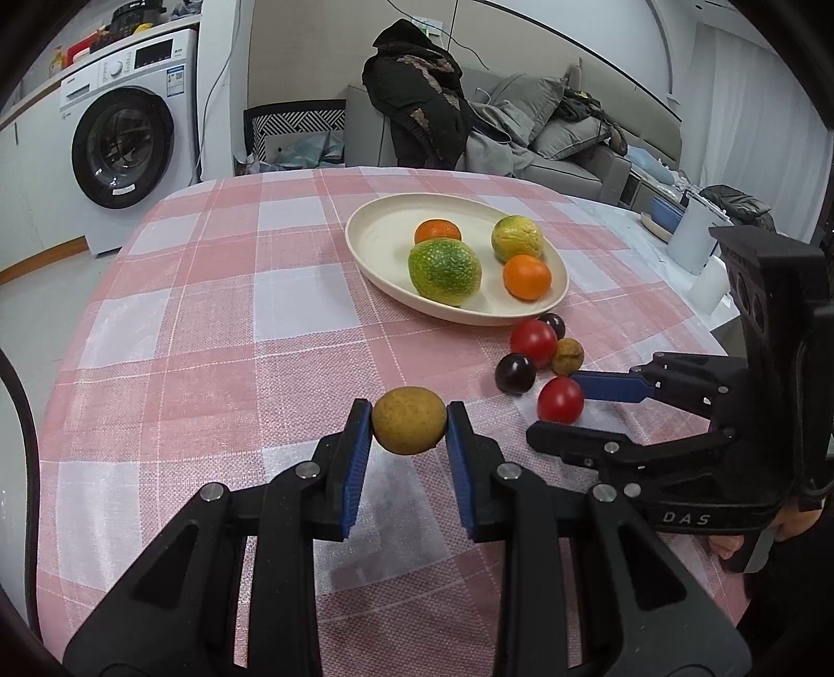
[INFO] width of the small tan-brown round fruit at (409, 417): 1.0 inches
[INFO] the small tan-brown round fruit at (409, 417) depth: 4.2 inches
